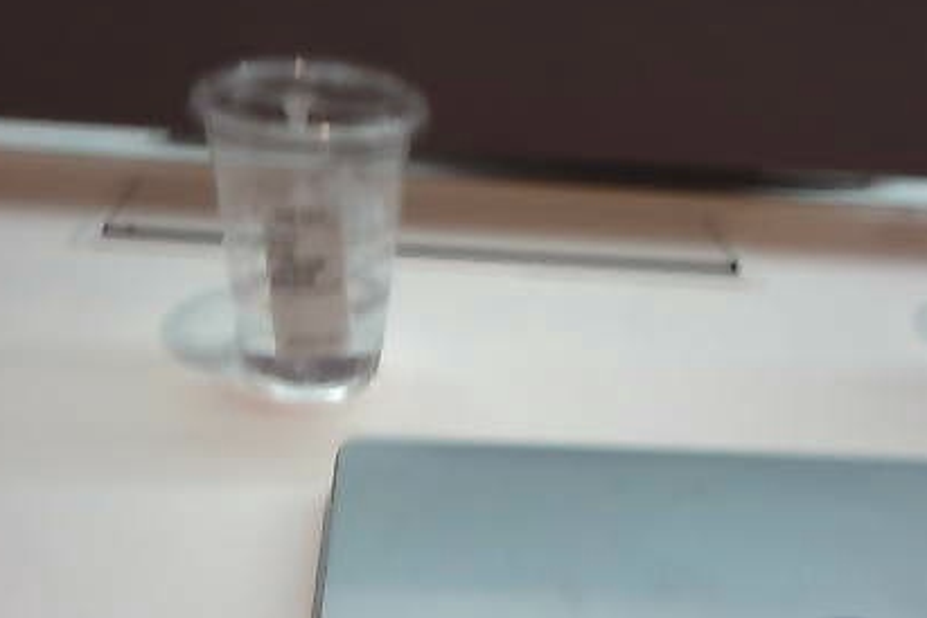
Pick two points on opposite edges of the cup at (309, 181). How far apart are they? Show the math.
Actual size ≈ 14.5 cm
Edges: (309, 59), (309, 398)
Size in the image = 398 - 59 = 339 px
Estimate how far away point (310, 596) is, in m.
0.342
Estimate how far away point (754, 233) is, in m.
0.667
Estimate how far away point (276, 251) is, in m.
0.410
